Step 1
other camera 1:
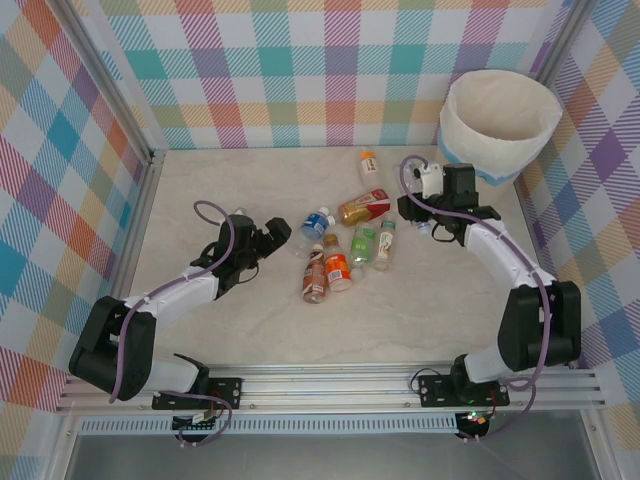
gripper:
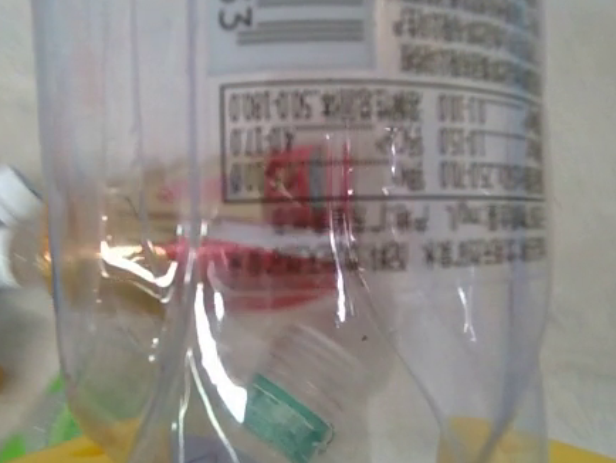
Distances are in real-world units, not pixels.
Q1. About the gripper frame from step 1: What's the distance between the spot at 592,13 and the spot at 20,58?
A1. The distance is about 37.1 centimeters.

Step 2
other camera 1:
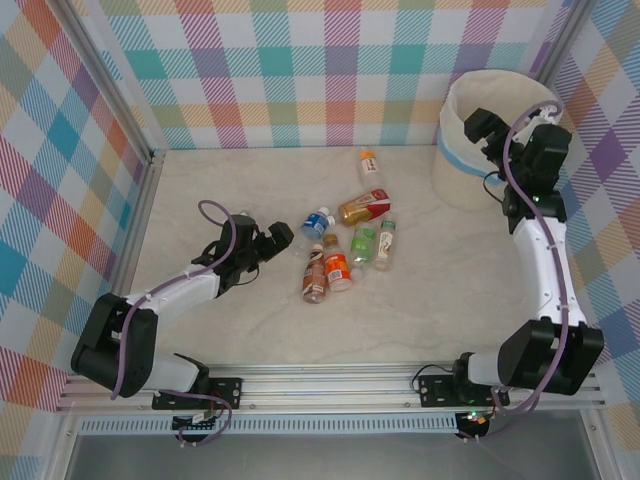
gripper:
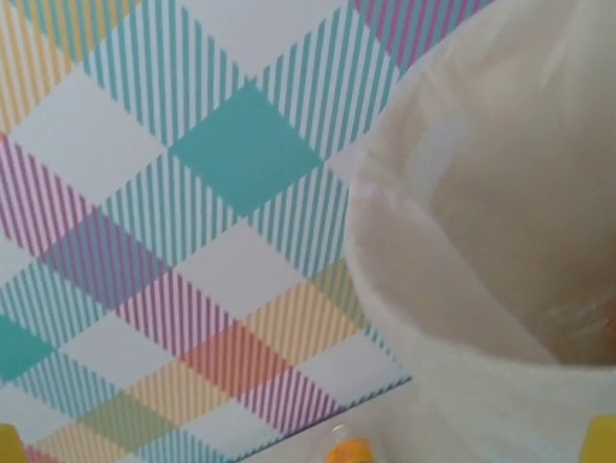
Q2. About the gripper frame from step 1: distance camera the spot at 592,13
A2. Roughly 33.4 centimeters from the viewpoint.

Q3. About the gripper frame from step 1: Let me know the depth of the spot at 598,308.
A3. About 26.1 centimeters from the camera.

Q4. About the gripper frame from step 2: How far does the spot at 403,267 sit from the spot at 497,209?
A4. About 13.2 centimeters.

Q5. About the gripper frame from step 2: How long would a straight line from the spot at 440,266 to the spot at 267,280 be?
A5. Around 25.5 centimeters.

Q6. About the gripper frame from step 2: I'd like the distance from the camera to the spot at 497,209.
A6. Close to 36.9 centimeters.

